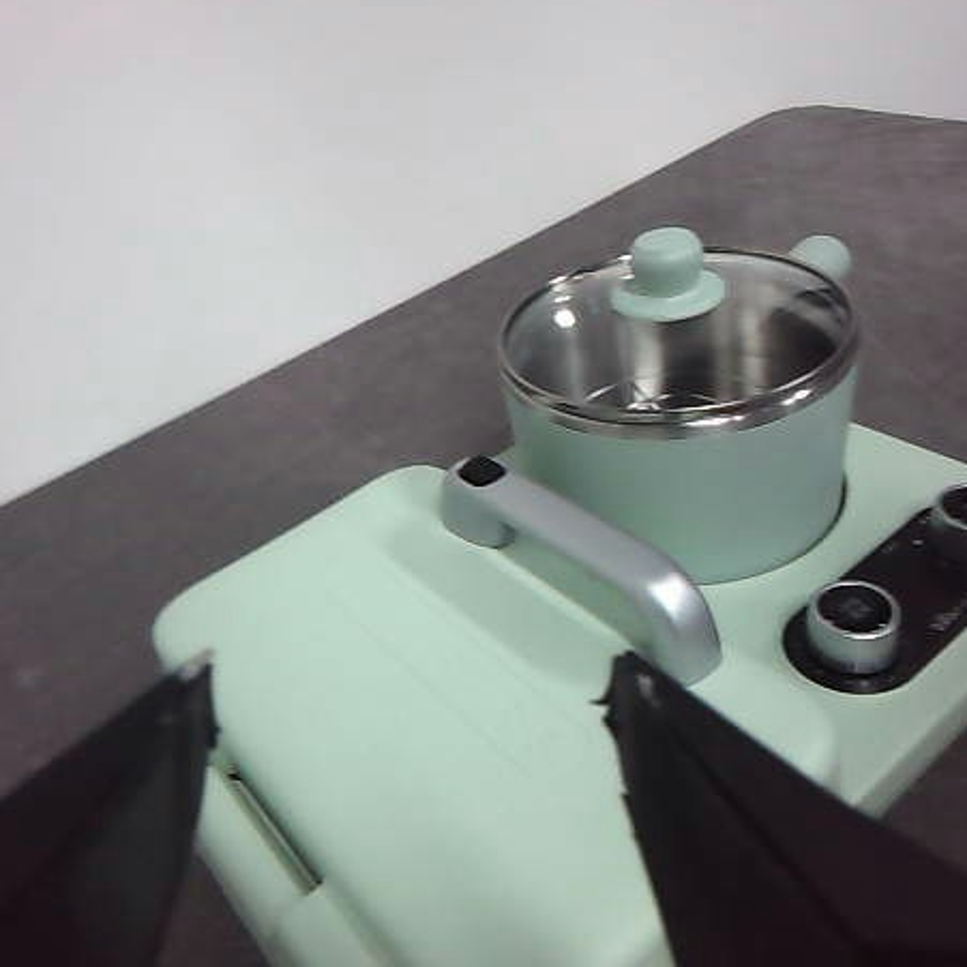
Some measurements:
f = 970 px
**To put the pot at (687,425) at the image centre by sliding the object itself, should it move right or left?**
left

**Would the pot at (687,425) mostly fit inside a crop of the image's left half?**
no

